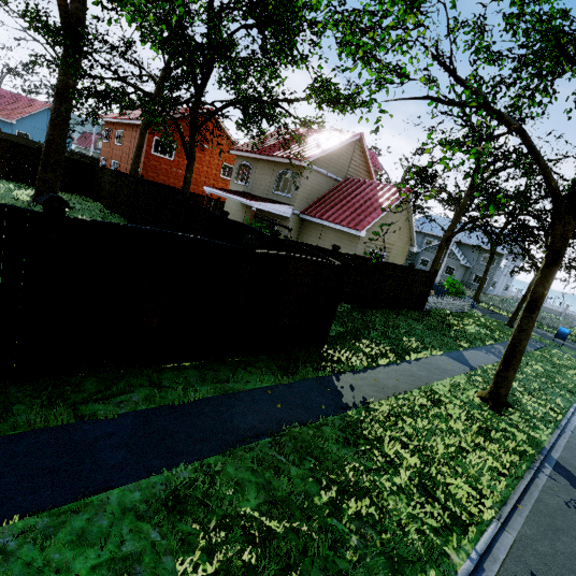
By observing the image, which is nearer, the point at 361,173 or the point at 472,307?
the point at 361,173

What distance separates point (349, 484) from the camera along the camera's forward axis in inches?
185

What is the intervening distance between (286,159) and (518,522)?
21638 millimetres

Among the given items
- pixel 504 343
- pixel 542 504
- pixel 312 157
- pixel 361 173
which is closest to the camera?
pixel 542 504

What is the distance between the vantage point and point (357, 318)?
13253 millimetres

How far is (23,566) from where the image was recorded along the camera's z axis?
9.21 feet

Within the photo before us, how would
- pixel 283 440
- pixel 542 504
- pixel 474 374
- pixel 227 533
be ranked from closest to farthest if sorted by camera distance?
pixel 227 533, pixel 283 440, pixel 542 504, pixel 474 374

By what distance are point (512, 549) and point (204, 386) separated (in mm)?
5217

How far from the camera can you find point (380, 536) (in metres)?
4.03

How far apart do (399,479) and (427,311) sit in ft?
53.0

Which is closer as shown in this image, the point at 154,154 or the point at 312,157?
the point at 312,157

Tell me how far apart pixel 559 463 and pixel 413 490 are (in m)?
4.77

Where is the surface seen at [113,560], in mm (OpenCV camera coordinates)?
(-1568, 2460, 3029)

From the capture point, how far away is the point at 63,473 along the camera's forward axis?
12.2 feet

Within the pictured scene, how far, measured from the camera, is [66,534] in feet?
10.3

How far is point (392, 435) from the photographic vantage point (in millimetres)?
6287

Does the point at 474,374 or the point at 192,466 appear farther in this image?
the point at 474,374

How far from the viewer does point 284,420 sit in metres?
5.75

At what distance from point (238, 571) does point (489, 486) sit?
4.75 meters

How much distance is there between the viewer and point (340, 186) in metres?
24.2

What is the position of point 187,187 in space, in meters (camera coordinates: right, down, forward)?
(-5.13, -5.13, 18.25)

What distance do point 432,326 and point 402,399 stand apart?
9.59 m

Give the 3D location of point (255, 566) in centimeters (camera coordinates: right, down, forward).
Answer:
(-32, 279, 330)
